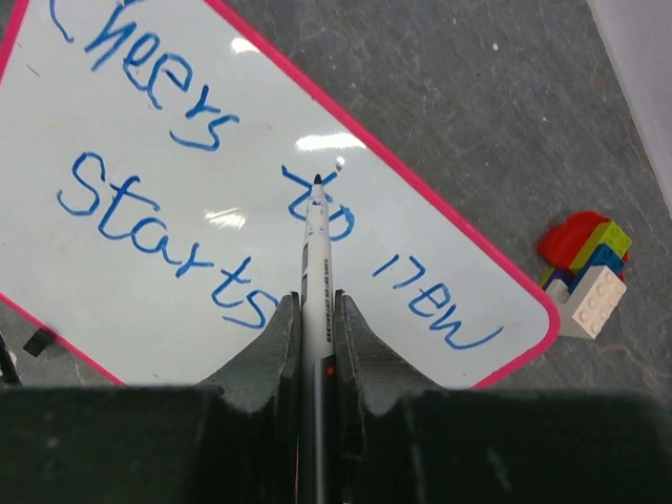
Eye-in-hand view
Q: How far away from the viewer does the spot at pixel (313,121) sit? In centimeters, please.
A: around 23.9cm
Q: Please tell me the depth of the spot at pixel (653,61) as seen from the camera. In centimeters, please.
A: around 53.4cm
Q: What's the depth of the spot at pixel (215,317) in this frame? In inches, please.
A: around 12.0in
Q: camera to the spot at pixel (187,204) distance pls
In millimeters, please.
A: around 273mm
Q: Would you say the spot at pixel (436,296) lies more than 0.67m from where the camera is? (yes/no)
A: no
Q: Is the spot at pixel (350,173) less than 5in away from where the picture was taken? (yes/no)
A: no
